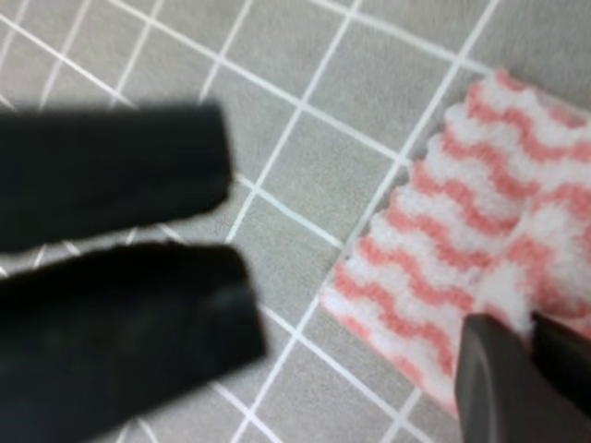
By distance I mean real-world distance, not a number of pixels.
[request] If I drew a straight line from the point at column 343, row 377 to the point at column 411, row 46, how long would it be?
[reply] Approximately 12.4 centimeters
[request] From the camera, how far is the point at column 411, row 46?
[reply] Approximately 20.4 centimeters
[request] What's the distance to the point at column 526, row 114 from the camera position?
[reply] Approximately 17.9 centimeters
[request] the depth at the point at column 475, row 206?
[reply] Approximately 18.5 centimeters
[request] How far back from the lens is the point at column 343, row 377?
[reply] Approximately 21.0 centimeters
[request] What distance separates the point at column 415, row 186 from the camera?
[reply] Approximately 19.7 centimeters
